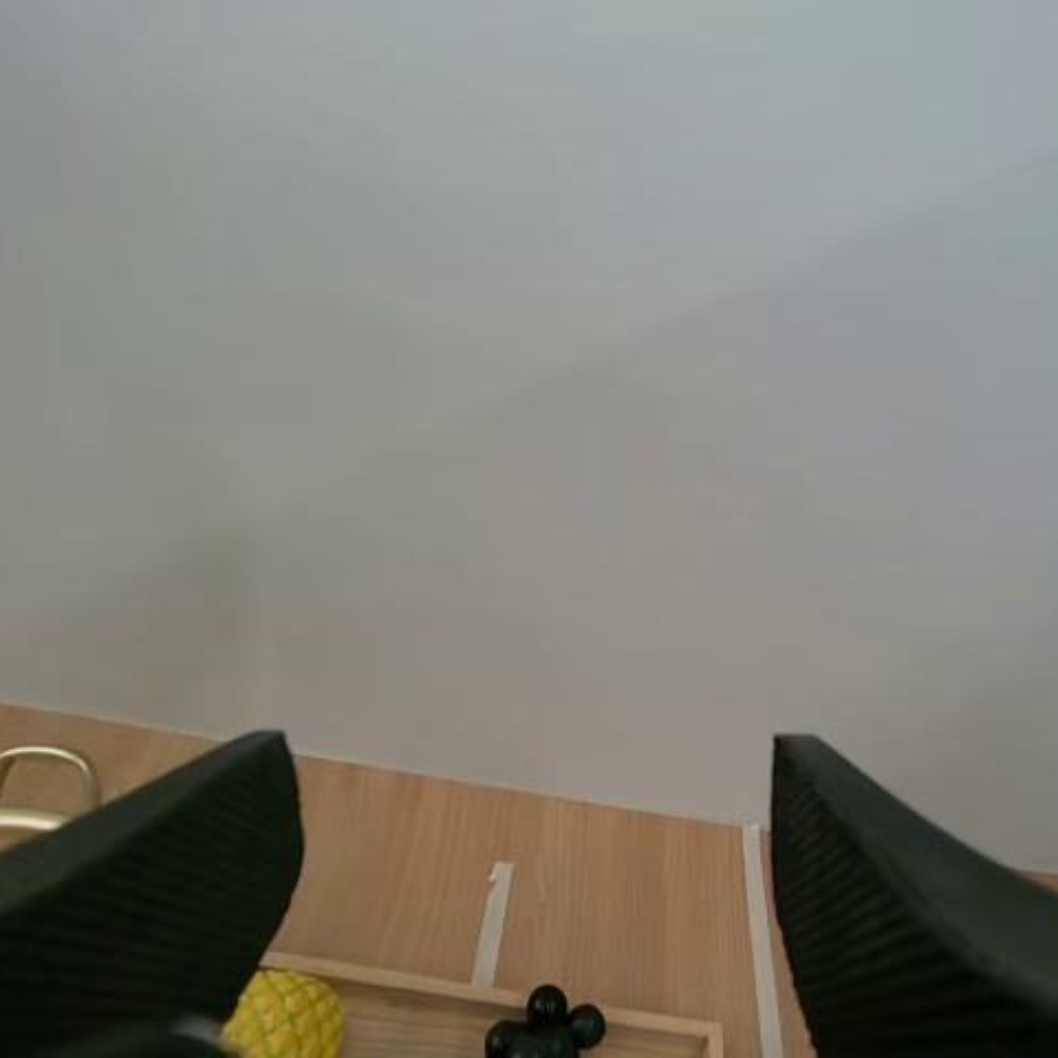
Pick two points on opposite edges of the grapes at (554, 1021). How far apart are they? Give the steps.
True size ≈ 5.3 cm
Endpoints: (499, 1021), (605, 1021)
Size in pixels = 605 − 499 = 106 px
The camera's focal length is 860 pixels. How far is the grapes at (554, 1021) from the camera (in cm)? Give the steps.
Distance = focal length × true size ÷ size in pixels = 860 × 5.3 ÷ 106 = 43.0 cm
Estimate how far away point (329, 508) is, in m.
0.463
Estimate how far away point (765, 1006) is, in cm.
48.6
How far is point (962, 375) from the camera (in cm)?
40.8
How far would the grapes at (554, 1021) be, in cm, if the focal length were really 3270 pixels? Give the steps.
Distance = focal length × true size ÷ size in pixels = 3270 × 5.3 ÷ 106 = 163.5 cm
